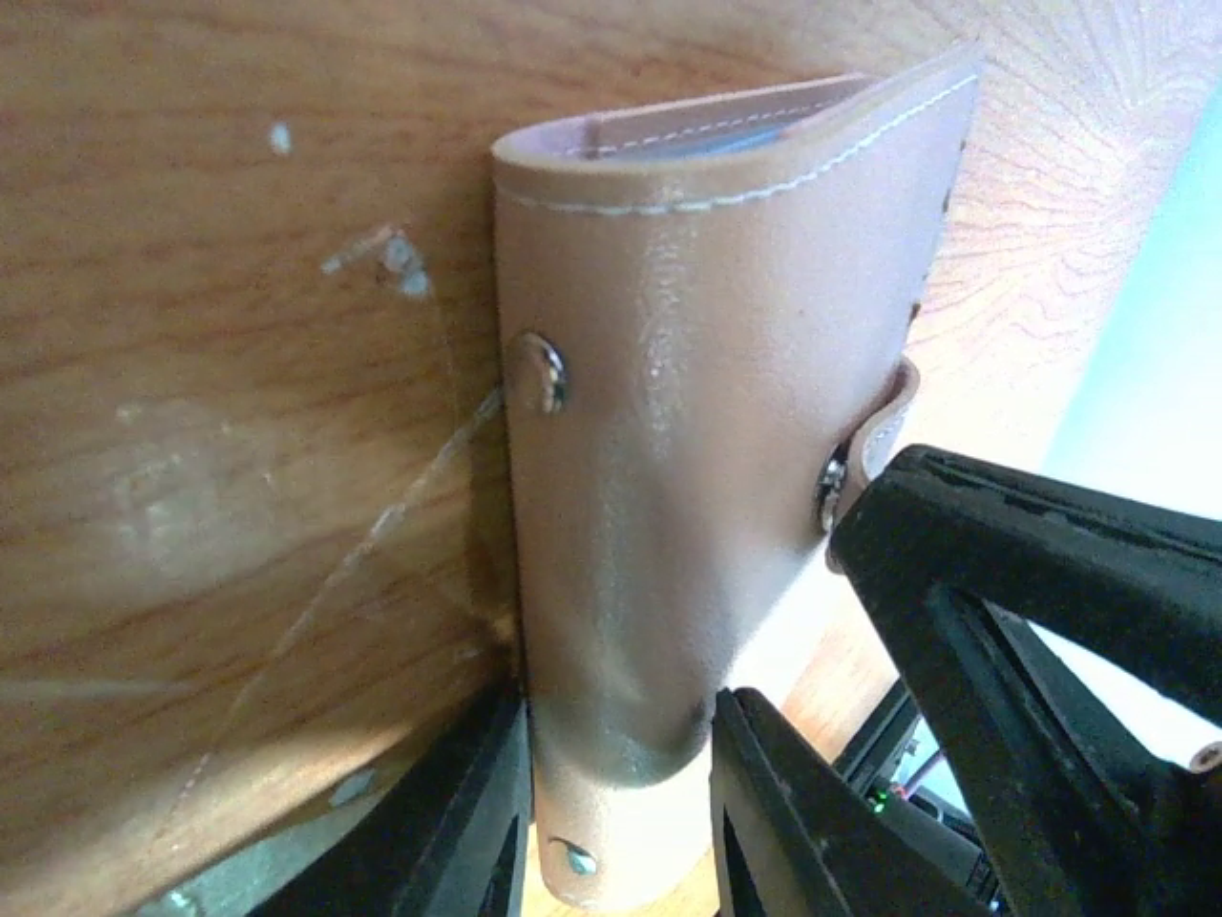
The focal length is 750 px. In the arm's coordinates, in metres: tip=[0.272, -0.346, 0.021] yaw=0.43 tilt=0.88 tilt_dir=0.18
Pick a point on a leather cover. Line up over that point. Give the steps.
Leather cover: pixel (718, 256)
Where the gripper would land: (615, 734)
Gap right in the picture ~ 0.003 m
Gap up in the picture ~ 0.064 m
Picture right, in the arm's axes = (cos(yaw), sin(yaw)) = (cos(0.43), sin(0.43)) = (0.909, 0.417)
Picture up, in the arm's axes = (-sin(yaw), cos(yaw)) = (-0.417, 0.909)
Move = gap right * picture right + gap up * picture up = 0.003 * (0.909, 0.417) + 0.064 * (-0.417, 0.909) = (-0.024, 0.059) m
New position = tip + move = (0.272, -0.346) + (-0.024, 0.059) = (0.248, -0.287) m
Length of the move = sqrt((-0.024)**2 + 0.059**2) = 0.064 m
Lined up before the move (within 0.02 m)? 0.064 >= 0.02, so no
